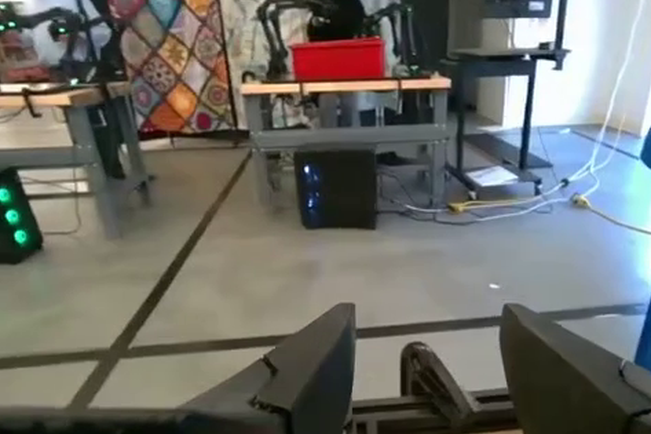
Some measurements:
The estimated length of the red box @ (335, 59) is 0.5 meters.
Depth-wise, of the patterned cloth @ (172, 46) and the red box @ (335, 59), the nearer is the red box.
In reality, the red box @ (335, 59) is 0.2 meters wide.
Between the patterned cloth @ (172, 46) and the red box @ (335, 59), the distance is 2.8 meters.
